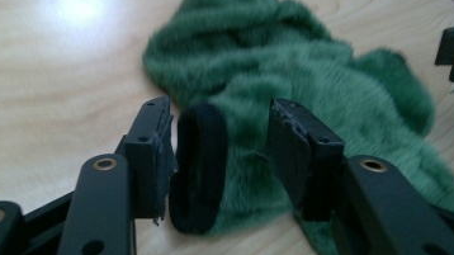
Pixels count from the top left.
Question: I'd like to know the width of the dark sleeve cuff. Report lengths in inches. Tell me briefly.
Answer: 0.7 in wide.

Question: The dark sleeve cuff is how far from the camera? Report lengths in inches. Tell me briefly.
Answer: The dark sleeve cuff sits about 4.1 in away.

